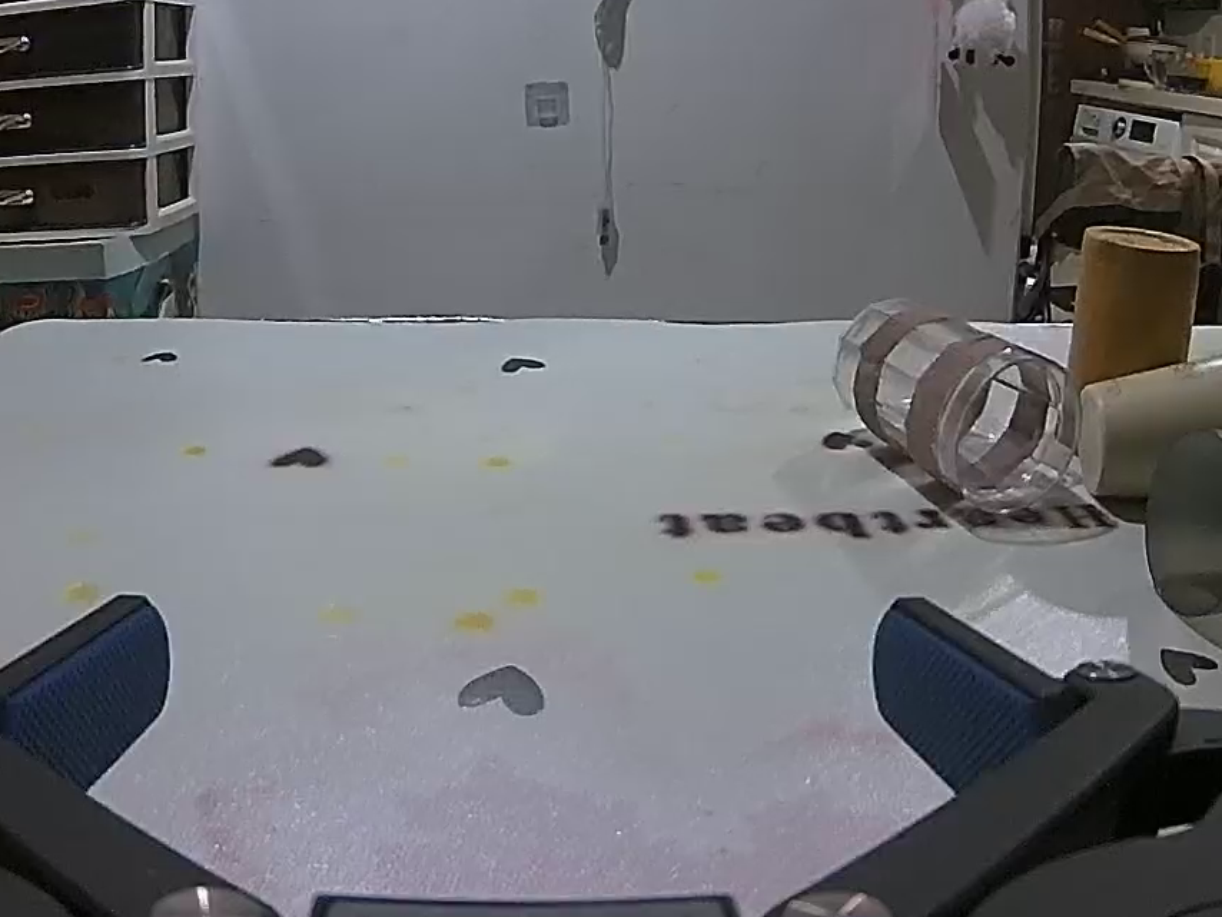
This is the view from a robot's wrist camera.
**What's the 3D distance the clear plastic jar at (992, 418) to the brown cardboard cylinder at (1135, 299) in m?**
~0.101 metres

